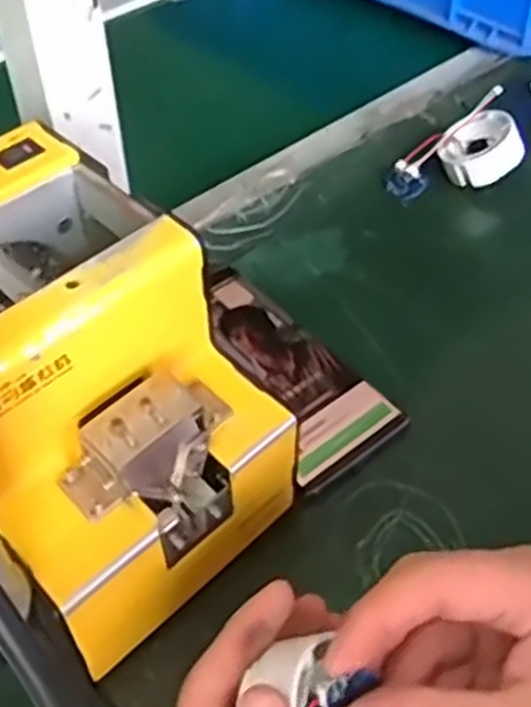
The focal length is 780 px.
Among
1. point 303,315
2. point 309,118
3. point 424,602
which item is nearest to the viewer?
point 424,602

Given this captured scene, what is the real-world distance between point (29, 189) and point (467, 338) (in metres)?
0.275

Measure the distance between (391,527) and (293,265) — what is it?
0.189 m

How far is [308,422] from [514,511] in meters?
0.112

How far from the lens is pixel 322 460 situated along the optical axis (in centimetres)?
40.8

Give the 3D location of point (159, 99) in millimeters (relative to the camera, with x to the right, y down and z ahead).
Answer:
(-155, -372, 1125)

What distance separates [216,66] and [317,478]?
2.544ft

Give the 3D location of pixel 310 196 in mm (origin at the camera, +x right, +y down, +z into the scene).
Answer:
(32, -113, 556)

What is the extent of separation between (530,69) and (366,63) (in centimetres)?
23.4

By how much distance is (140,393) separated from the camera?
312 millimetres

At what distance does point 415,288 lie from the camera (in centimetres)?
50.0

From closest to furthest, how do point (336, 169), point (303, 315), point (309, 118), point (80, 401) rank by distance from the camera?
point (80, 401)
point (303, 315)
point (336, 169)
point (309, 118)

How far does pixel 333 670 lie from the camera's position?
0.249 m

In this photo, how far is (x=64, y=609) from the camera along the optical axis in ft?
0.939

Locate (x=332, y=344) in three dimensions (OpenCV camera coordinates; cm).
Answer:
(3.9, -0.6, 46.2)

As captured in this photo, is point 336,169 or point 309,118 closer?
point 336,169

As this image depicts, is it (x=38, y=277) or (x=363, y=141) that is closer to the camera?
(x=38, y=277)

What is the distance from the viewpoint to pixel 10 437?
0.311m

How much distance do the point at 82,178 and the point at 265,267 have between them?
0.184 metres

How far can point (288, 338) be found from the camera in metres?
0.459

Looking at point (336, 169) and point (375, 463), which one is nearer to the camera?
point (375, 463)

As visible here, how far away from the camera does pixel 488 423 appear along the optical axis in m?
0.441

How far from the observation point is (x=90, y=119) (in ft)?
1.357
